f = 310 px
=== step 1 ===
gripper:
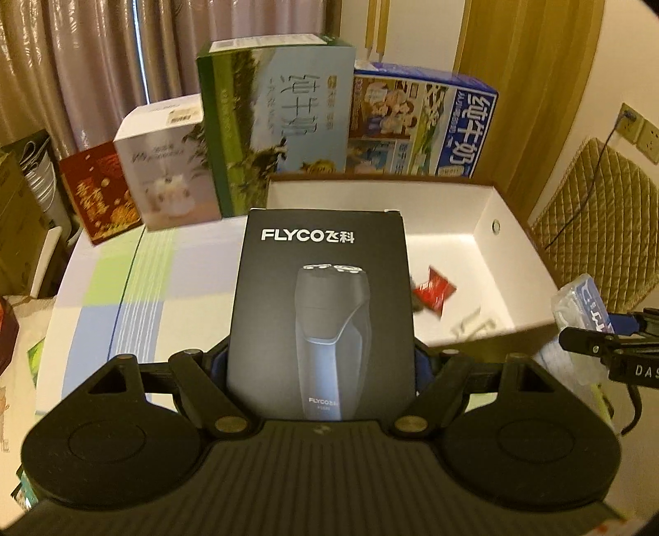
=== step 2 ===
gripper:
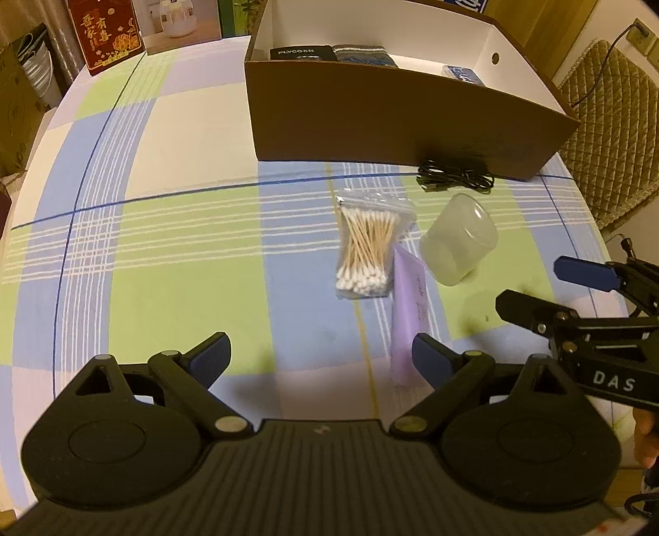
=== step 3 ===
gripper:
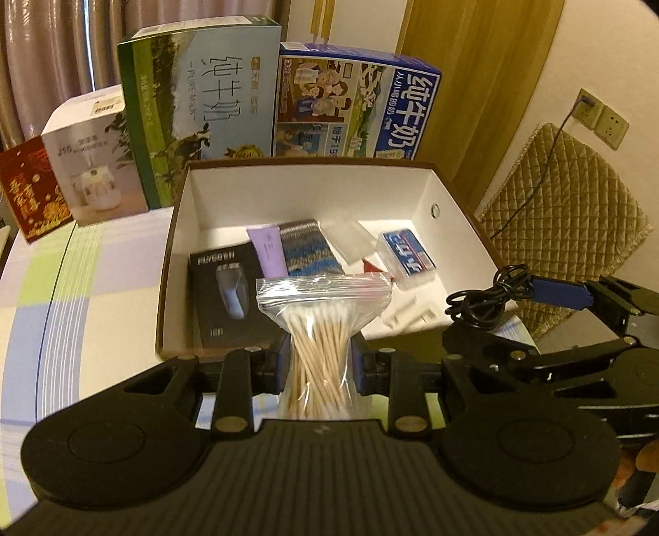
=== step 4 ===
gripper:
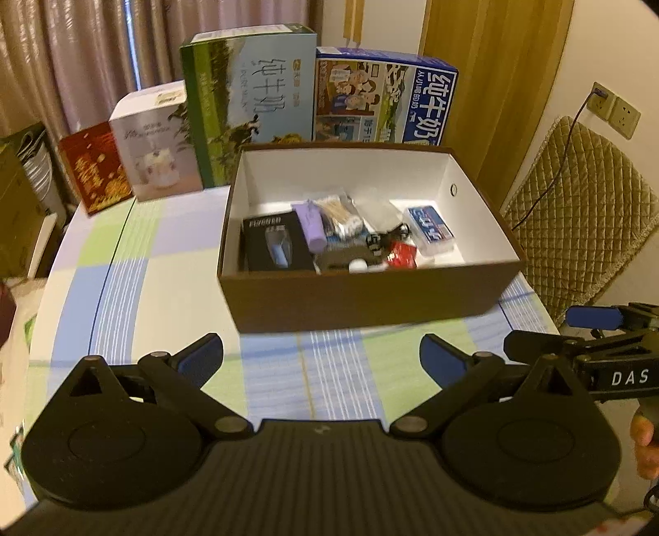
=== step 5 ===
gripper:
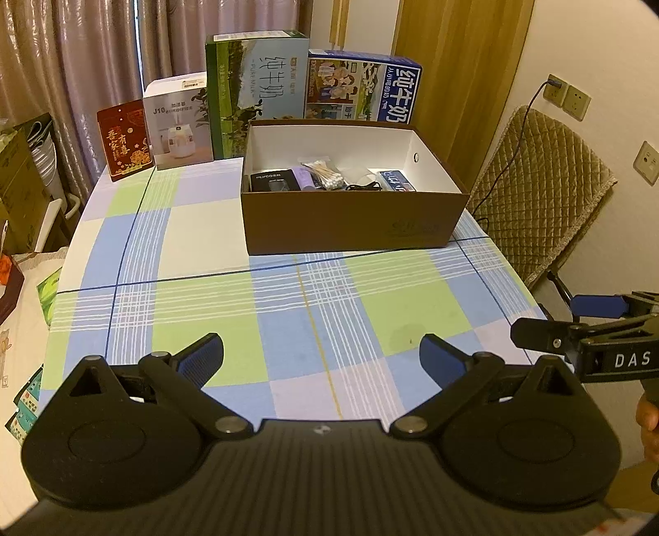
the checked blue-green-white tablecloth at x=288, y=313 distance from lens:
40.7 centimeters
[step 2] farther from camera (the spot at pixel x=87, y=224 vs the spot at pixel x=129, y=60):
the spot at pixel x=129, y=60
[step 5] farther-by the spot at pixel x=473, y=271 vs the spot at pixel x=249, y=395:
16.4 centimeters
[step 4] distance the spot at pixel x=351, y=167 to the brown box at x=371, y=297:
24.3 centimeters
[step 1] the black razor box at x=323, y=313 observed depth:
12.1 centimeters
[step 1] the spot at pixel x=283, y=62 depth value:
32.0 centimeters
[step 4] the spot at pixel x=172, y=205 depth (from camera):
50.1 centimeters
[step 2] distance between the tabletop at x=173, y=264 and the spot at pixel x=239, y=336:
8.9 centimeters
